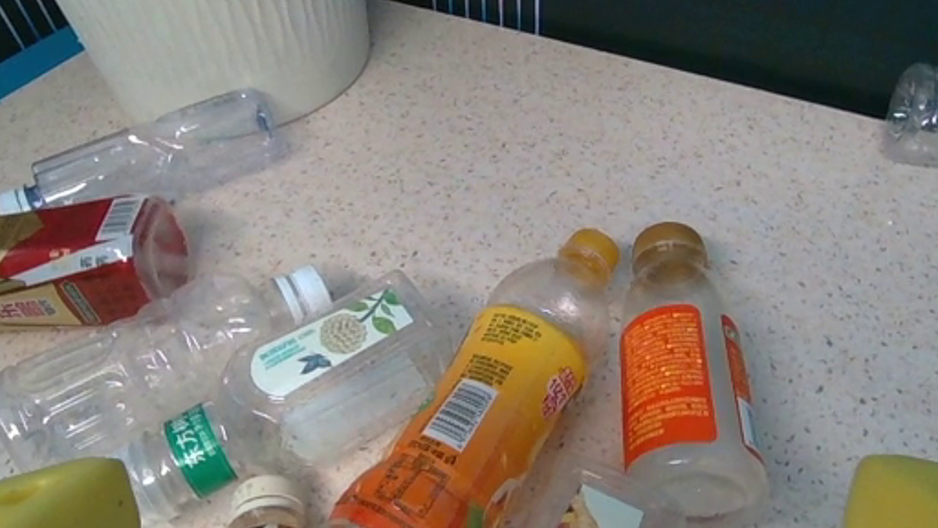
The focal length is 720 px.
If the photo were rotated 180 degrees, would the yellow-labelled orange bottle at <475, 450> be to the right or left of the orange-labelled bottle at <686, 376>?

Right.

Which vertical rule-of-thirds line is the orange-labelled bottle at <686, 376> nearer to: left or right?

Right.

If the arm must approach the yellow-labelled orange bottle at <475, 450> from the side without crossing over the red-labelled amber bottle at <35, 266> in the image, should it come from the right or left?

Right.

